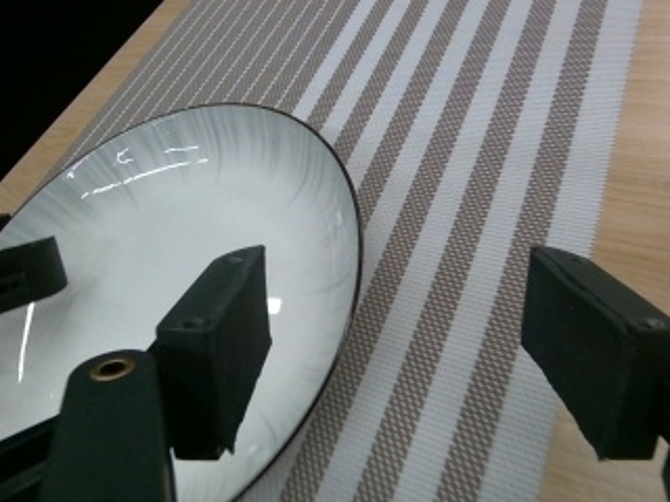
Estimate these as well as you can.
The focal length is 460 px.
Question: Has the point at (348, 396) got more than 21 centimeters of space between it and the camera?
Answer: nope

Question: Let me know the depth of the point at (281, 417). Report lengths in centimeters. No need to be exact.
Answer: roughly 15 centimeters

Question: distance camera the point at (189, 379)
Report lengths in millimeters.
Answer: roughly 71 millimeters

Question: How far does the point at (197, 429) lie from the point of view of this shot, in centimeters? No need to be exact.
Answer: roughly 7 centimeters

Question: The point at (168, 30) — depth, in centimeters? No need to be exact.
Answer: roughly 34 centimeters

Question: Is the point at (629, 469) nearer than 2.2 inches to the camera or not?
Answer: nope

